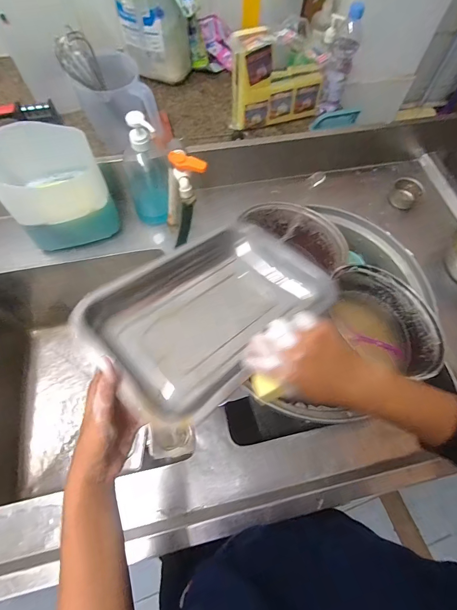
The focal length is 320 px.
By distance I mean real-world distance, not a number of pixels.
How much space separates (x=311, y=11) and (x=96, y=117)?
26.81 inches

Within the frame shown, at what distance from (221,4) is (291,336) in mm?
1150

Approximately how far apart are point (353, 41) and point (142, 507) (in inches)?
45.29

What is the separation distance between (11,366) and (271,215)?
78.9cm

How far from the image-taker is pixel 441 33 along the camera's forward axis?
1.160 meters

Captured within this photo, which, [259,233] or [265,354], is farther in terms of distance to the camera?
[259,233]

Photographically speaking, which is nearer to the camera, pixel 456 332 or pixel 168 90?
pixel 456 332

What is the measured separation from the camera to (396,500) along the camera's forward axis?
120.9cm

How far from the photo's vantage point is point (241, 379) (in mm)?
342

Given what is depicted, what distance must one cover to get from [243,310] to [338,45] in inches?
31.09

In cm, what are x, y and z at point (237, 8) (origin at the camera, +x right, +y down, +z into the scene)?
(2.8, -91.5, 98.7)

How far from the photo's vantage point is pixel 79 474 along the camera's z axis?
0.305m

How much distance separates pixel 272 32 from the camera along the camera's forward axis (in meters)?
0.718

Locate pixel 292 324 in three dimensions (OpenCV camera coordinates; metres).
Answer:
(0.065, 0.020, 0.327)

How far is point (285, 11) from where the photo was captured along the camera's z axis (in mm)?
892

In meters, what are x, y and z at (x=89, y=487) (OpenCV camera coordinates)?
(-0.135, 0.177, 0.309)

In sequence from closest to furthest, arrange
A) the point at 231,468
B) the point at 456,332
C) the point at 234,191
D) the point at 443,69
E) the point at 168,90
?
the point at 231,468 < the point at 456,332 < the point at 234,191 < the point at 168,90 < the point at 443,69

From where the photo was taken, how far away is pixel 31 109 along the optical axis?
0.819 meters

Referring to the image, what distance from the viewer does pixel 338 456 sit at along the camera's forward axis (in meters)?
0.559

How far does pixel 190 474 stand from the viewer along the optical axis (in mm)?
540

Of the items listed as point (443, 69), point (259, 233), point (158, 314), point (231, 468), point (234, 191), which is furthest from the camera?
point (443, 69)

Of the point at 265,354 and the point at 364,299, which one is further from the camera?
the point at 364,299

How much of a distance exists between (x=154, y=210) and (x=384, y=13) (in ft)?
2.702
